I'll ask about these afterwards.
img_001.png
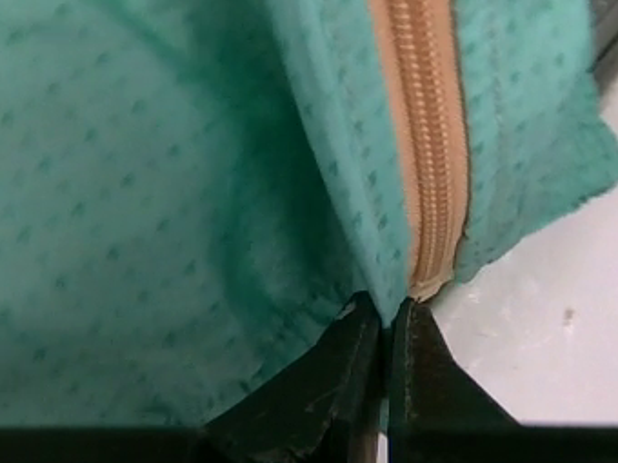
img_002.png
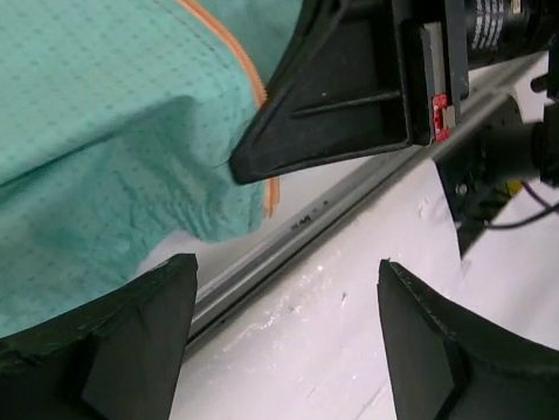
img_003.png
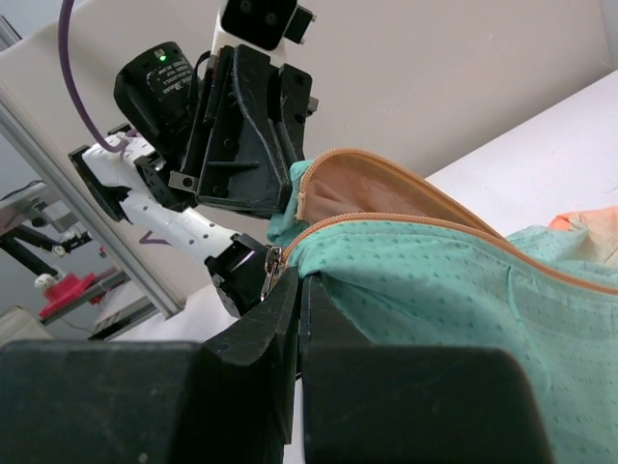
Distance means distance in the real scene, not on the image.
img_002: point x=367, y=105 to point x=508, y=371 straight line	6.4 inches
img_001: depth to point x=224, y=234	5.9 inches
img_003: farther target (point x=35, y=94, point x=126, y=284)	Point x=126, y=284
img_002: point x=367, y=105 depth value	7.9 inches
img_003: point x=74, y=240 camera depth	48.0 inches
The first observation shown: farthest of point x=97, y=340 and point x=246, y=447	Point x=97, y=340
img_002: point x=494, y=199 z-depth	20.8 inches
